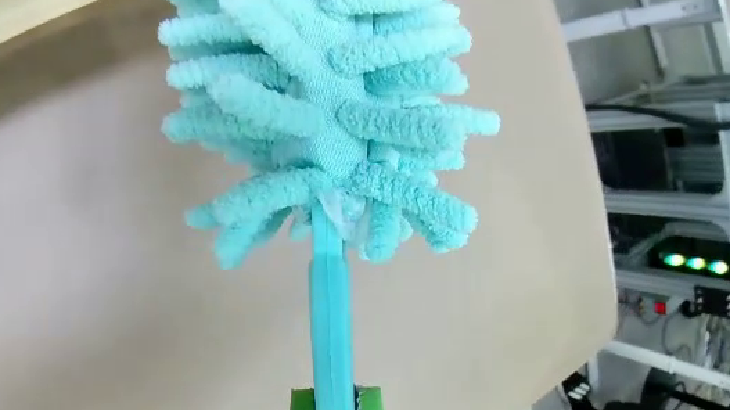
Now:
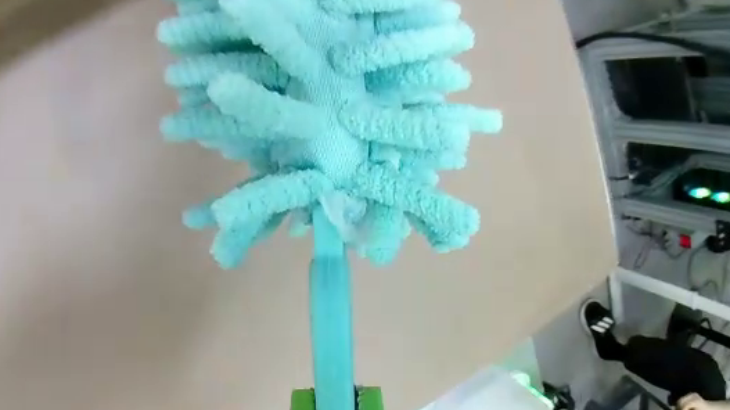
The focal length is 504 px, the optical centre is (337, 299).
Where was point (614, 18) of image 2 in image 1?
[595, 91]
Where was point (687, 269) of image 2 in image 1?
[662, 335]
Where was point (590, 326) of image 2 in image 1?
[567, 393]
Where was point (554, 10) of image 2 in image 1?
[567, 87]
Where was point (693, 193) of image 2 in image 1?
[668, 260]
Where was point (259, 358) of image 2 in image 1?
out of view
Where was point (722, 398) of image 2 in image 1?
out of view
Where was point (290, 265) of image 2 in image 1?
hidden
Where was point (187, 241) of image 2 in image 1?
[225, 298]
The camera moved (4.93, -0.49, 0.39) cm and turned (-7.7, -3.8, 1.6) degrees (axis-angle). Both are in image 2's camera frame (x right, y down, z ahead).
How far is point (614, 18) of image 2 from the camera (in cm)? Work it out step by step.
Match in image 1: (595, 91)
Lens distortion: too large to triangulate
Depth by eye ~ 144.4 cm
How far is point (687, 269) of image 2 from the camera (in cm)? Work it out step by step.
Match in image 1: (662, 335)
Lens distortion: too large to triangulate
Depth by eye ~ 200.2 cm
